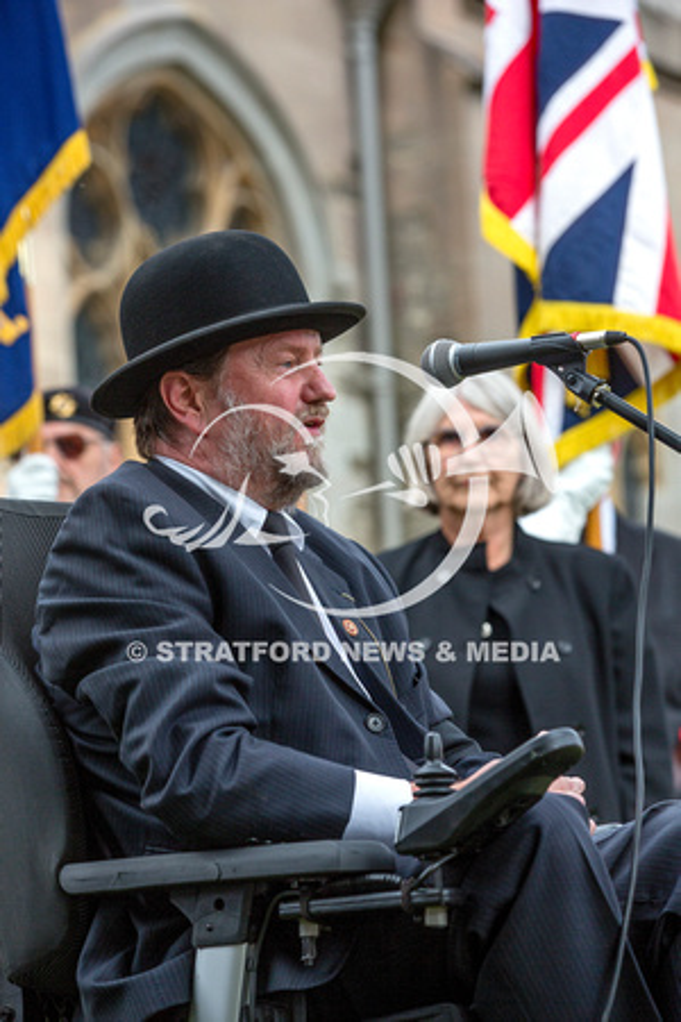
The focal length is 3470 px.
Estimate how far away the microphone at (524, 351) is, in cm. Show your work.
Edges: (423, 353), (627, 341)
Real span across the view ≈ 30.3 cm
Apparent span = sqrt((627 - 423)^2 + (353 - 341)^2) = 204 px
Distance = focal length * real span / apparent span = 3470 * 30.3 / 204 = 515.4 cm
